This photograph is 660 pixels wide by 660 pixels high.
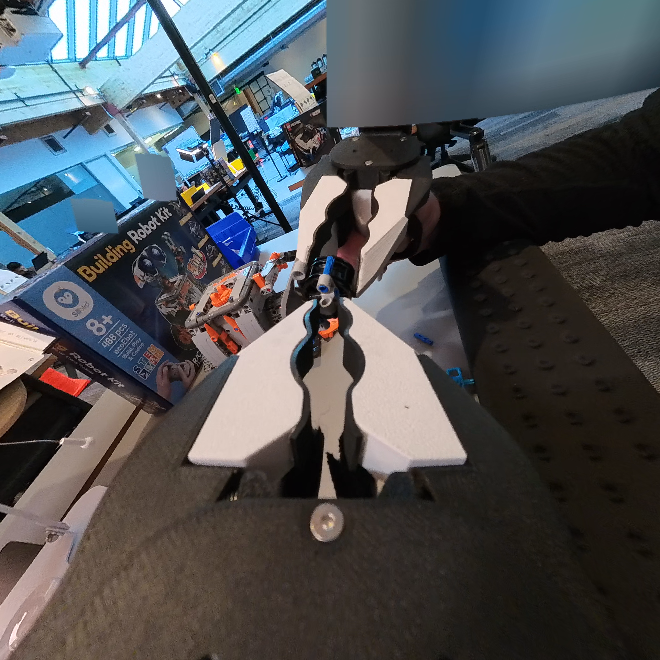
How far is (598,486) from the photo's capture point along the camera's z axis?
0.502ft

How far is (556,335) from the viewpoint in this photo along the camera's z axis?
0.723 ft

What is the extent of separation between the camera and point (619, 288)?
1.027 metres

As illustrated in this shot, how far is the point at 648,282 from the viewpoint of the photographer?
0.998m

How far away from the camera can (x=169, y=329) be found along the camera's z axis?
429 mm

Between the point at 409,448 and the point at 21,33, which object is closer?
the point at 409,448

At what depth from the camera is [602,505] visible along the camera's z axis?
0.482 feet

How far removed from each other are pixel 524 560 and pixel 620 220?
0.405 m

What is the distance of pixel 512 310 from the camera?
25.3cm

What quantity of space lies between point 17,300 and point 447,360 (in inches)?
16.97

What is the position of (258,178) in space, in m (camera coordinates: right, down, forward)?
(-0.385, -0.815, 1.488)

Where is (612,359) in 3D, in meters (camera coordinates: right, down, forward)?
(0.197, 0.020, 0.193)

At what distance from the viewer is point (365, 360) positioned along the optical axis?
0.303 ft

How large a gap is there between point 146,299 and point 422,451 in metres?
0.449

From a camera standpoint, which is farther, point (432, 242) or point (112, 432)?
point (112, 432)

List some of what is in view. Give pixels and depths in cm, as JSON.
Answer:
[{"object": "blue pin", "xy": [329, 264], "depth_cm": 15.9}, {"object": "tracked robot model", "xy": [228, 314], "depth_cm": 31.5}, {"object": "black studded mat", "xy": [571, 357], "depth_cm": 20.5}, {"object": "blue kit box", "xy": [118, 321], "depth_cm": 36.1}]

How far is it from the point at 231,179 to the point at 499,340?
346.8 cm

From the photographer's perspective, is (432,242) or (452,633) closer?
(452,633)
